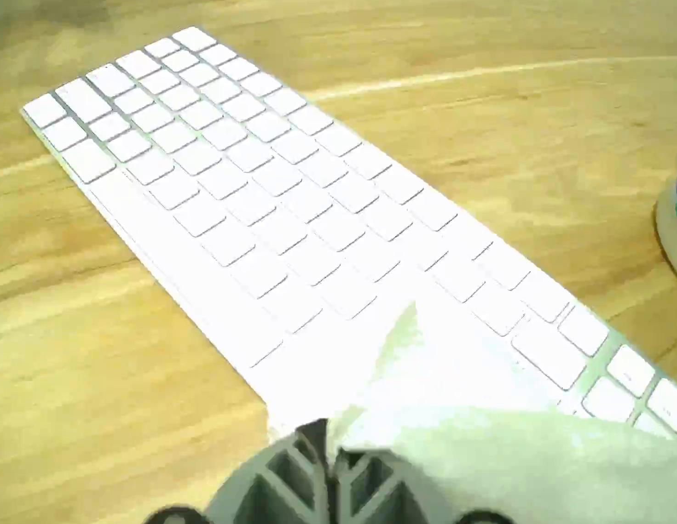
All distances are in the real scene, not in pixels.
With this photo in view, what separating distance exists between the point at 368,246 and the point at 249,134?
0.083m

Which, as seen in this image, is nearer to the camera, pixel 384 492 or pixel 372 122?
pixel 384 492

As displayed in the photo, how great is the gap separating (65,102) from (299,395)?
194 mm

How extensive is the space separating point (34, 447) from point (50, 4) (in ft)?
1.063

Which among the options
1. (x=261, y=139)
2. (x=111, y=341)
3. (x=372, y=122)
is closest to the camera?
(x=111, y=341)

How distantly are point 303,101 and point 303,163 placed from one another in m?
0.044

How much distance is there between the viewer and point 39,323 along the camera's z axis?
15.0cm

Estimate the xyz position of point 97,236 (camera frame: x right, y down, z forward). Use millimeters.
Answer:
(-98, -12, 176)

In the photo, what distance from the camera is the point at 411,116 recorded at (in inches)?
9.65

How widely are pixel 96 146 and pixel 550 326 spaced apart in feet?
0.682

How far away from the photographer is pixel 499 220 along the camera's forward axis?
0.205 m

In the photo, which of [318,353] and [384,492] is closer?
[384,492]

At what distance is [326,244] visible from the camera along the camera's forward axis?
0.582 ft

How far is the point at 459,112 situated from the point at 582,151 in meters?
0.072

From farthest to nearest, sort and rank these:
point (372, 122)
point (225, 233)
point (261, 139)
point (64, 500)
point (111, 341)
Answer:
point (372, 122), point (261, 139), point (225, 233), point (111, 341), point (64, 500)

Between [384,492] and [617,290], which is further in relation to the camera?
[617,290]

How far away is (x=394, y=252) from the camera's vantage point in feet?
0.582

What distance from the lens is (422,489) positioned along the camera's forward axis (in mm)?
76

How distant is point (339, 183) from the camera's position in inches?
7.72

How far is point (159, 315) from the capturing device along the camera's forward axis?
15.8 centimetres

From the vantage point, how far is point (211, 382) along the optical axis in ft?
0.475

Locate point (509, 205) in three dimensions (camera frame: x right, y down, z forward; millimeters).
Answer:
(80, -28, 212)

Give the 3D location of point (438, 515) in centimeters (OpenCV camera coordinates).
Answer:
(1.7, 4.2, 6.9)
